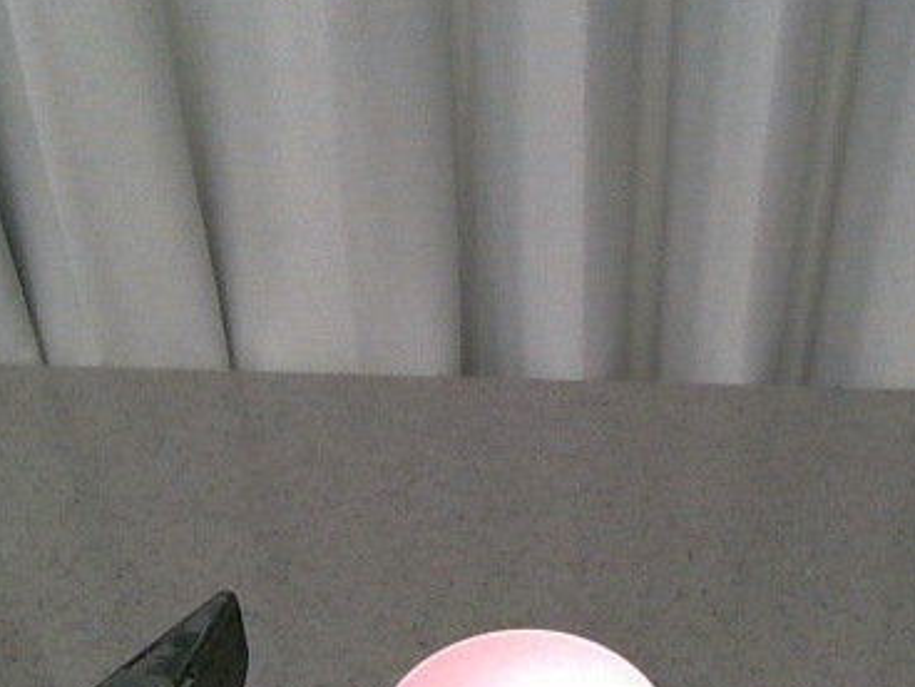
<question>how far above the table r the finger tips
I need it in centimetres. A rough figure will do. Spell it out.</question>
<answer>Thirty centimetres</answer>
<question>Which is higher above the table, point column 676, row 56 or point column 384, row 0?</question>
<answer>Point column 384, row 0</answer>
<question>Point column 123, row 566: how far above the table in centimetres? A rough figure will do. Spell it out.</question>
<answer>Zero centimetres</answer>
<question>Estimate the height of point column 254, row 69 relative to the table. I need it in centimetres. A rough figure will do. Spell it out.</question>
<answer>Twenty-two centimetres</answer>
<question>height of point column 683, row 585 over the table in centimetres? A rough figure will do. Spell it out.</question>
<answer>Zero centimetres</answer>
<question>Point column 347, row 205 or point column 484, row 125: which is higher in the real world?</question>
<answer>Point column 484, row 125</answer>
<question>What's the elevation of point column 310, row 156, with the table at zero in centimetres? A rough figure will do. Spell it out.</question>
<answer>Sixteen centimetres</answer>
